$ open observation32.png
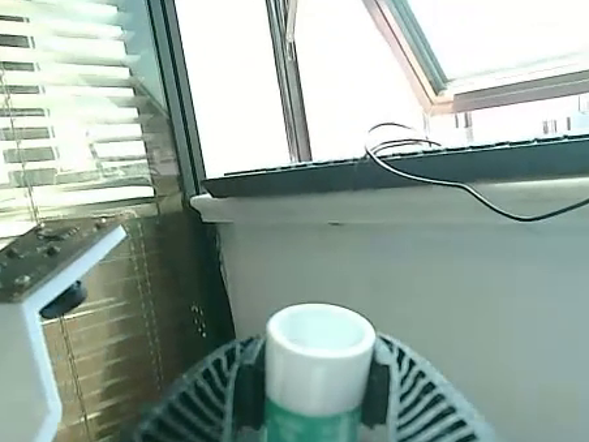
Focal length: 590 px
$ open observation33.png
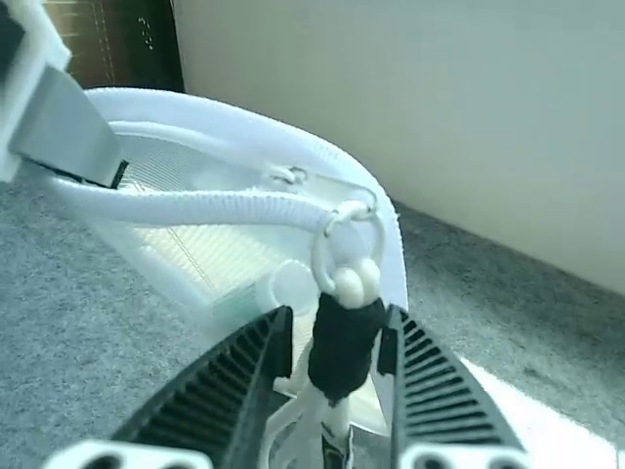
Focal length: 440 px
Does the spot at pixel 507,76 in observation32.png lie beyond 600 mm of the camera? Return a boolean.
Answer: true
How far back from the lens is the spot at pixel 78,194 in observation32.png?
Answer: 600 mm
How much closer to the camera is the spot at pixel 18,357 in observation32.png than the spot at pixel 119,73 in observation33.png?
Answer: 439 mm
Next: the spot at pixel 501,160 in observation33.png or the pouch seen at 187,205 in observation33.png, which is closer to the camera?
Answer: the pouch seen at 187,205 in observation33.png
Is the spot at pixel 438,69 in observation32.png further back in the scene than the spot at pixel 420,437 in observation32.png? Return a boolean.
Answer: true
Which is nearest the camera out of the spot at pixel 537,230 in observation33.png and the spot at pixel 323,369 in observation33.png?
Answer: the spot at pixel 323,369 in observation33.png
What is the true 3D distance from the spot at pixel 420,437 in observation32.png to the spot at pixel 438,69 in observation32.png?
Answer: 812 mm
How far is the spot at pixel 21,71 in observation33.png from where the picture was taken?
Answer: 100 mm
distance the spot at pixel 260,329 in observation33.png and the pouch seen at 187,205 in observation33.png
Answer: 38 mm
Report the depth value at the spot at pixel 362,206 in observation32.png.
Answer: 464 mm
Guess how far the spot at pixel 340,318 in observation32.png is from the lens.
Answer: 121 mm
